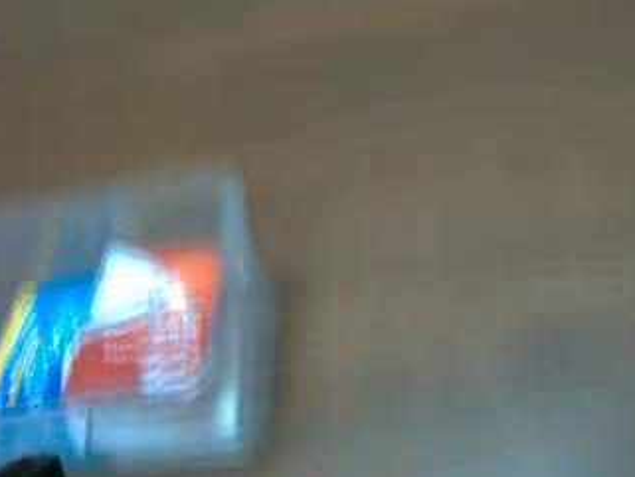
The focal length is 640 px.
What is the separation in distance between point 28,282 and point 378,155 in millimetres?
258

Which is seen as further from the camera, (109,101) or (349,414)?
(109,101)

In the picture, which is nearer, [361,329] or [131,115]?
[361,329]

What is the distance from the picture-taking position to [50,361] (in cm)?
38.9

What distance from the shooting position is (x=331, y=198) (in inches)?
18.32

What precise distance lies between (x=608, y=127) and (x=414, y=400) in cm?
23.8

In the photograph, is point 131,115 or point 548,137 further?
point 131,115

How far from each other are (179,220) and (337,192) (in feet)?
0.410

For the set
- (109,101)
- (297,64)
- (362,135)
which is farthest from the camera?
(109,101)

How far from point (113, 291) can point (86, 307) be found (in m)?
0.071

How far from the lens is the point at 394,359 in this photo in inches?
14.50

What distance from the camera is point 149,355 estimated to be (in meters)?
0.324

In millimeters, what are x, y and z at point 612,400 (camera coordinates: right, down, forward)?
(152, 83, 317)

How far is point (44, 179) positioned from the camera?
1.898 ft

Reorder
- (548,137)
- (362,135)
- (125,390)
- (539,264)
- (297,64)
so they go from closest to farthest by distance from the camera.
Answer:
(125,390) → (539,264) → (548,137) → (362,135) → (297,64)

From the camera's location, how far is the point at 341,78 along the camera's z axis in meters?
0.552

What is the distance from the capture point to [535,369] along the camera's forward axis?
0.340 meters

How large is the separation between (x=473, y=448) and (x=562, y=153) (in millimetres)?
217

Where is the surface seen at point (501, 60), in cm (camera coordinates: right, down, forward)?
(14.8, -14.3, 50.8)

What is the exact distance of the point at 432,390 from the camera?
0.349m

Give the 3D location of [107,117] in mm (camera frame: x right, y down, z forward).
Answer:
(-192, -111, 612)

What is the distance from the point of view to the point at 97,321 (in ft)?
1.124

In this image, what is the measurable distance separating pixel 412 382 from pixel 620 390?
0.359 ft
